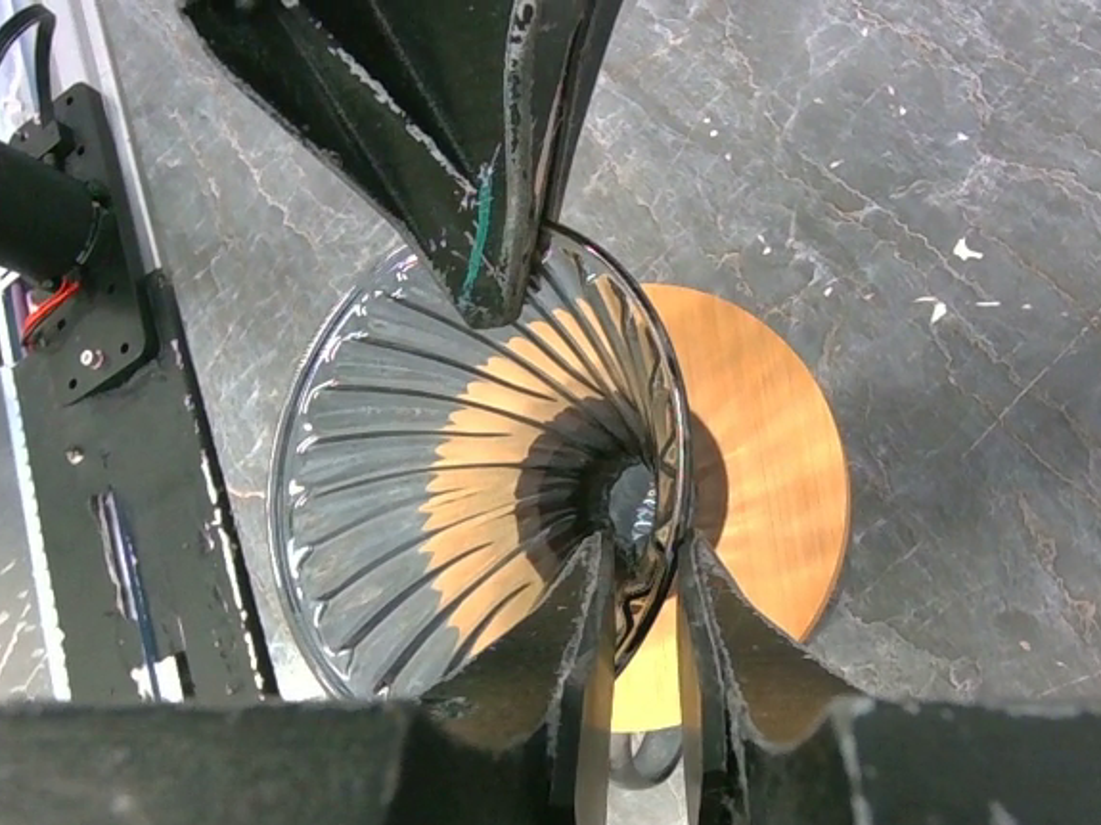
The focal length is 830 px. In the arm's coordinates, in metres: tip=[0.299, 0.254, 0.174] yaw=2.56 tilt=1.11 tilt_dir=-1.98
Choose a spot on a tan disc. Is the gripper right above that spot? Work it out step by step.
Tan disc: at (770, 460)
Where the gripper would land: (647, 554)
Gap right in the picture ≈ 0.011 m
Gap up in the picture ≈ 0.029 m
Picture right, in the arm's axes = (cos(yaw), sin(yaw)) = (cos(2.56), sin(2.56)) = (-0.836, 0.549)
Picture up, in the arm's axes = (-sin(yaw), cos(yaw)) = (-0.549, -0.836)
Move = gap right · picture right + gap up · picture up = 0.011 · (-0.836, 0.549) + 0.029 · (-0.549, -0.836) = (-0.025, -0.018) m
Goal = tip + move = (0.299, 0.254) + (-0.025, -0.018) = (0.274, 0.236) m
Length of the move = √((-0.025)² + (-0.018)²) = 0.031 m
Lined up (within 0.02 m)? 0.031 ≥ 0.02, so no
